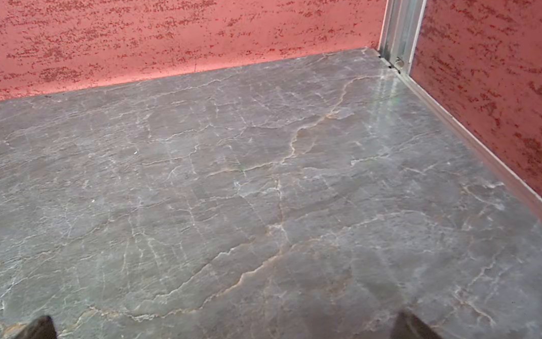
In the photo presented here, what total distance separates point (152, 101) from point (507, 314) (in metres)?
0.346

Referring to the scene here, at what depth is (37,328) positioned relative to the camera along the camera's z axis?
0.082 m

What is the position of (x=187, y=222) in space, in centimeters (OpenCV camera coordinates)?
(-6.6, 3.7, 25.9)

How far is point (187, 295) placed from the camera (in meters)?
0.219

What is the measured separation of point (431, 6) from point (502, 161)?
19.0 cm

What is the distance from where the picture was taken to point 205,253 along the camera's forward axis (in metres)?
0.240

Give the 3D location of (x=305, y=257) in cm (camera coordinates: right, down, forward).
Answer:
(2.0, 5.4, 24.1)

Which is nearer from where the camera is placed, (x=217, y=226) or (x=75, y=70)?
(x=217, y=226)

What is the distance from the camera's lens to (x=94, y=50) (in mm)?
411

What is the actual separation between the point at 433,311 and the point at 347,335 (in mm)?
52

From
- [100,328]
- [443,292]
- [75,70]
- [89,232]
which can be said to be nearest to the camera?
[100,328]

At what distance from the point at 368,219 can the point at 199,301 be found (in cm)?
13.1

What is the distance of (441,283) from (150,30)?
39.0cm

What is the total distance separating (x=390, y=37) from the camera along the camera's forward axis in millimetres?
486

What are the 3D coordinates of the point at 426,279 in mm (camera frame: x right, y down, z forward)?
(92, 61, 232)

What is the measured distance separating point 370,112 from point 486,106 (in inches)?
5.04

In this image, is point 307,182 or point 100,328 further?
point 307,182

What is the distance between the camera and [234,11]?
1.394 feet

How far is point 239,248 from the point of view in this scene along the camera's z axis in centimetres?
24.5

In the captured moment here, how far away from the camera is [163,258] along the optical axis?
9.31 inches

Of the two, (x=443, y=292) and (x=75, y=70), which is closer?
(x=443, y=292)

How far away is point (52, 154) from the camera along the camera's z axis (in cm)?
31.4

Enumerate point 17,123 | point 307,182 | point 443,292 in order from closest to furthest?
1. point 443,292
2. point 307,182
3. point 17,123
